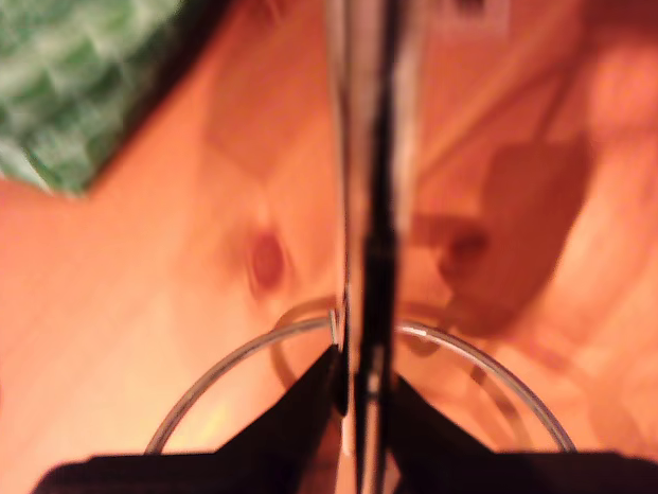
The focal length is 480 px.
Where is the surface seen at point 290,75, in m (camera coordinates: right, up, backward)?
(-0.017, 0.078, -0.221)

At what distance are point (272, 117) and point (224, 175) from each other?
0.035 meters

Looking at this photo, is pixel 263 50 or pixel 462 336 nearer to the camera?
pixel 462 336

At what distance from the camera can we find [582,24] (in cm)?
19.7

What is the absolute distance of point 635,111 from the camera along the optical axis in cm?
18.6

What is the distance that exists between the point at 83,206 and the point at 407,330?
16.3cm

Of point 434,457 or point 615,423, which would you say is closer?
point 434,457

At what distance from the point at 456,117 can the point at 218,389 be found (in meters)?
0.152

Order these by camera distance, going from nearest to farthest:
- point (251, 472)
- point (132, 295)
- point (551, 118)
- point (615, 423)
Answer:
point (251, 472) < point (615, 423) < point (551, 118) < point (132, 295)

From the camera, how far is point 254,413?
0.197 meters

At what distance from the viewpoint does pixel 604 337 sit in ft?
0.573

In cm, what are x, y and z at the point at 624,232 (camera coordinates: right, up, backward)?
(11.1, 0.5, -18.0)

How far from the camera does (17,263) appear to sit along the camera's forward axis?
0.769ft

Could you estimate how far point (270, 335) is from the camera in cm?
20.2

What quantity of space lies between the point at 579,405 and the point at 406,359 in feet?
0.207

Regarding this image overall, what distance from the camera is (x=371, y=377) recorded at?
0.355ft

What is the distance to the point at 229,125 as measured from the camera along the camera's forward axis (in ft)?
0.733

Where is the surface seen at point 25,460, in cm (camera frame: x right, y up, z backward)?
(-13.6, -9.6, -21.5)

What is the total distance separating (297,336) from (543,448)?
0.331 ft

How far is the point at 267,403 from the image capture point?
19.7 centimetres

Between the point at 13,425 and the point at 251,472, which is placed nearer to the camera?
the point at 251,472

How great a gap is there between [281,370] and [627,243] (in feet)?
0.467

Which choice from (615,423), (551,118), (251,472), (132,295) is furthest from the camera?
(132,295)
